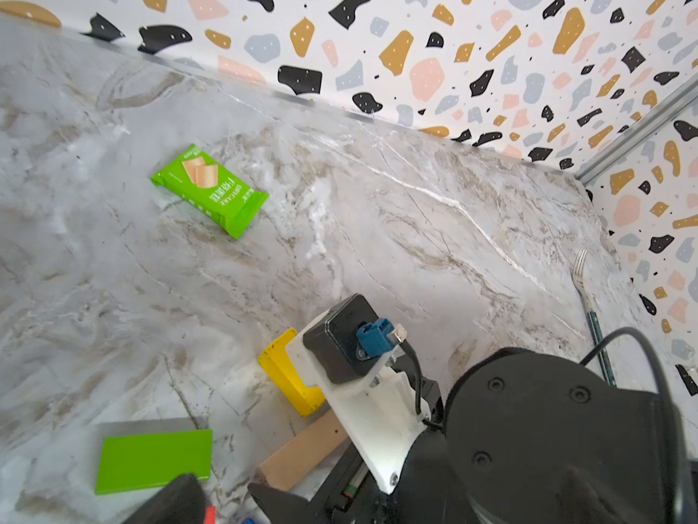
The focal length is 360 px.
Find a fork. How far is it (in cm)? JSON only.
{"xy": [580, 257], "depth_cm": 62.8}
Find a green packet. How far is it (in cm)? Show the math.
Location: (195, 177)
Edge pixels: (196, 207), (223, 167)
Apparent span = √((223 - 196)² + (207 - 167)²) = 48 px
Real span ≈ 4.4 cm
Depth = focal length · real span / apparent span = 360 · 4.4 / 48 = 33.0 cm
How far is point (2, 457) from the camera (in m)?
0.203
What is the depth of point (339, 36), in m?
0.431
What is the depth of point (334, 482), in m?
0.195
